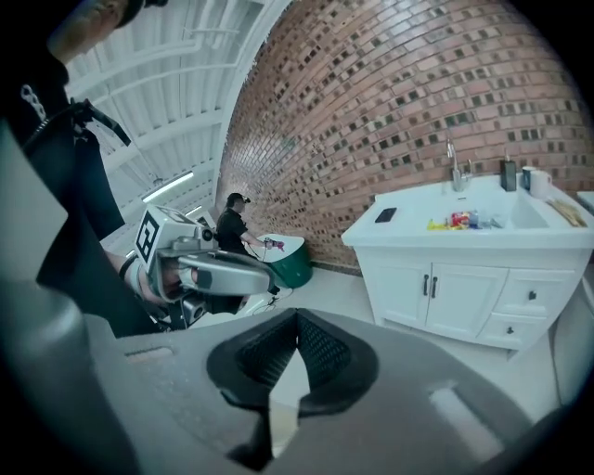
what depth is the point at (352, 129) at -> ~28.5 in
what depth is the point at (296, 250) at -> ~63.1 in
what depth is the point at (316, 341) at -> ~2.9 in
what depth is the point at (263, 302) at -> ~69.3 in
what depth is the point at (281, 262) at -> ~62.3 in
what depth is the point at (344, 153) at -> ~33.9 in
